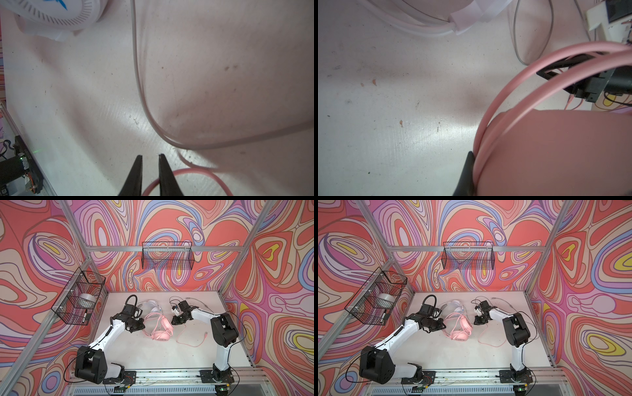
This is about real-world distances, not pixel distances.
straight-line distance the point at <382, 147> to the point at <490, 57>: 23.0 centimeters
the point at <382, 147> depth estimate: 16.3 centimeters
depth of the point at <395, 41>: 14.9 centimeters
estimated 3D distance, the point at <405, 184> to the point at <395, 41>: 21.4 centimeters
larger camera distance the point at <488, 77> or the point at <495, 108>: the point at <488, 77>
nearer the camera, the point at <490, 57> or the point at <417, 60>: the point at <417, 60>
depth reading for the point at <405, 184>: 18.7 centimeters
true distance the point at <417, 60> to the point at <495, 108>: 14.6 centimeters
